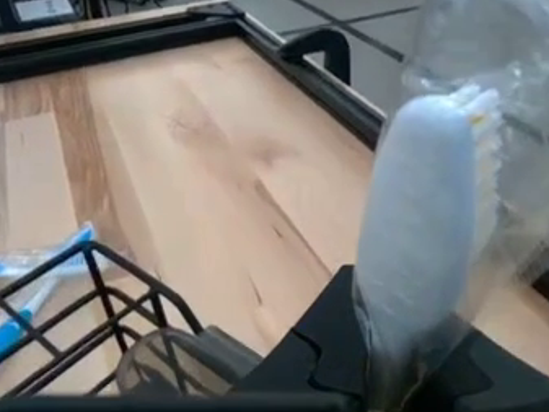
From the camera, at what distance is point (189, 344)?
16.2 centimetres

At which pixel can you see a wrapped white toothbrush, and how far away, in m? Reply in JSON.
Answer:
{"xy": [426, 235], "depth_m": 0.071}

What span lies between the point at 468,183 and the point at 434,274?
13mm

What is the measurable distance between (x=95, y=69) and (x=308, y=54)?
0.242 metres

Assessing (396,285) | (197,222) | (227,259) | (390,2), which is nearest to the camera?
(396,285)

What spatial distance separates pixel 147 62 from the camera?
24.22 inches

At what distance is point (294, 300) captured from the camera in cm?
30.1

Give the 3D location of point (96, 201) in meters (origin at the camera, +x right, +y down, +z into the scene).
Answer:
(-0.128, -0.004, 0.398)

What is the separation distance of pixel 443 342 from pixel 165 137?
1.387ft

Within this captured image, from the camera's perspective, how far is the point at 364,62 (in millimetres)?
2804

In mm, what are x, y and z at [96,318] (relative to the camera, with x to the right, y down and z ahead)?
(-98, 63, 304)

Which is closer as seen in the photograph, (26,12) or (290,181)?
(290,181)

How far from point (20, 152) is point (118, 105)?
0.339 feet

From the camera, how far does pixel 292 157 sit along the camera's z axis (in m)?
0.425

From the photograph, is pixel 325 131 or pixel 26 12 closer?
pixel 325 131

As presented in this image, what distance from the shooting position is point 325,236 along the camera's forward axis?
0.343 m

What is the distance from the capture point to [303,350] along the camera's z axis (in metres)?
0.069

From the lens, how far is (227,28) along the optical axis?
662 millimetres
